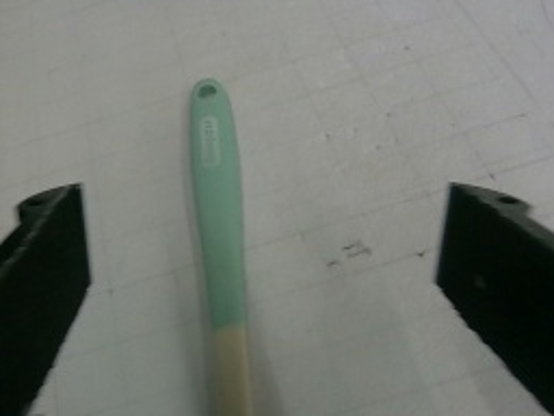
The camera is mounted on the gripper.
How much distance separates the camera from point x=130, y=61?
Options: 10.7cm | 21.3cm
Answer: 21.3cm
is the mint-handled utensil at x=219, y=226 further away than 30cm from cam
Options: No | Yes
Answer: No
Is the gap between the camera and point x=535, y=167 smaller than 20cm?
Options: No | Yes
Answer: Yes
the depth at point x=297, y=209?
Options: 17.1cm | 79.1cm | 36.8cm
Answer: 17.1cm
